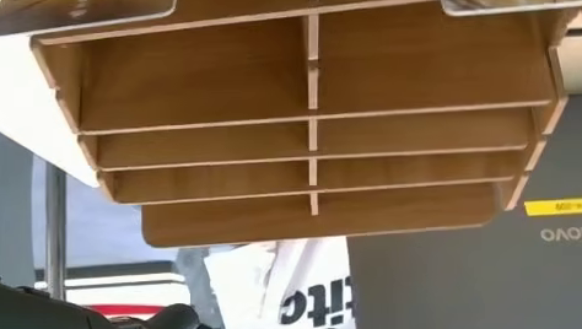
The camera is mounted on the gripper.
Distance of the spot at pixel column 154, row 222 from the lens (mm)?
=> Depth: 274 mm.
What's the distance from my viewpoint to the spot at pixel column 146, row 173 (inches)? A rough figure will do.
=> The camera is 10 in from the spot at pixel column 146, row 173.
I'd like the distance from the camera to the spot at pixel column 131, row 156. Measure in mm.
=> It's about 235 mm away.
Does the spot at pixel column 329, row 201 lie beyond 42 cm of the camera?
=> no
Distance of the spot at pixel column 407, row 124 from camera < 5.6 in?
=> no
